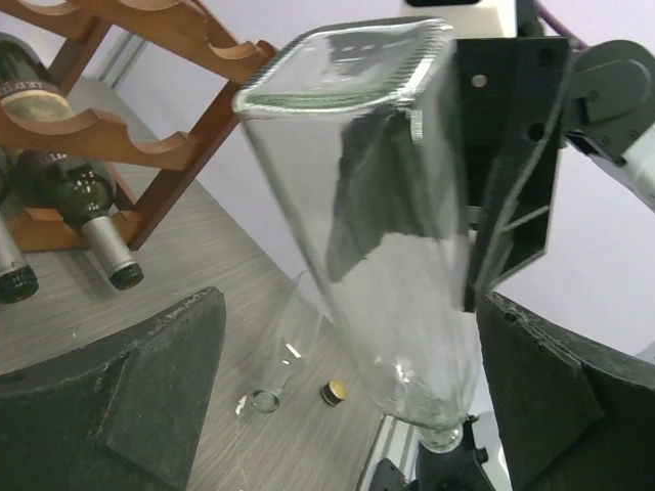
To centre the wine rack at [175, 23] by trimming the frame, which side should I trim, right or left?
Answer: right
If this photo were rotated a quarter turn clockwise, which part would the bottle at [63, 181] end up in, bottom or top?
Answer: top
